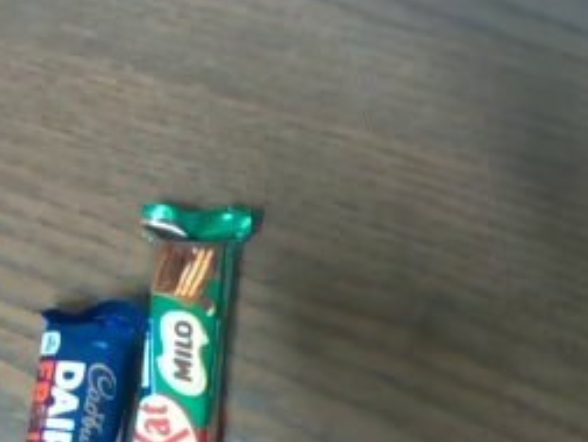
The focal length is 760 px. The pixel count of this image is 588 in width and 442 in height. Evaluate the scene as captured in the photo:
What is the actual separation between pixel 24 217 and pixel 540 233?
19.1cm

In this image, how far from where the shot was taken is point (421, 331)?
27.0 centimetres

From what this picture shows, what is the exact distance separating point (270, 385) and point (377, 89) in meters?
0.124

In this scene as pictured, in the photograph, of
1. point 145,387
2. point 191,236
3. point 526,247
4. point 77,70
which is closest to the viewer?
point 145,387

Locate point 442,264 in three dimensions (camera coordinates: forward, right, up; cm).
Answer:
(28.0, 5.2, -1.6)

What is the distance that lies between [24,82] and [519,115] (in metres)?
0.197

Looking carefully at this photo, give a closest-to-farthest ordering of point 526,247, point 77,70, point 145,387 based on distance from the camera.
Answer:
point 145,387 → point 526,247 → point 77,70

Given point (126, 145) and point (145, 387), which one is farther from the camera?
point (126, 145)

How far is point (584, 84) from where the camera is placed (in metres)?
0.309

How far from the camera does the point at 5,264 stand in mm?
272

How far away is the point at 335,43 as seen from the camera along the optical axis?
31.4 centimetres

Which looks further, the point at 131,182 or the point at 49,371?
the point at 131,182

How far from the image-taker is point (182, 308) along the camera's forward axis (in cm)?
24.7

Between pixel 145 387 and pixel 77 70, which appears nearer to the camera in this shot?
pixel 145 387

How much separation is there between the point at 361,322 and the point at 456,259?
1.65 inches

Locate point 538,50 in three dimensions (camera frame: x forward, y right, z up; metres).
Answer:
(0.315, 0.094, 0.067)

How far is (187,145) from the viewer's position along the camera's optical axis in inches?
11.55

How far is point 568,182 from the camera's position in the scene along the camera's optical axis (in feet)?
0.964

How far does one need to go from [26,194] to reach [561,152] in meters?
0.203

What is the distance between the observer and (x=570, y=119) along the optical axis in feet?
0.996

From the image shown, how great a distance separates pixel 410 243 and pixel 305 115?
0.212ft

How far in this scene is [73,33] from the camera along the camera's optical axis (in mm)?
311

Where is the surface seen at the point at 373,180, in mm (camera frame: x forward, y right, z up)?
(291, 28, 15)
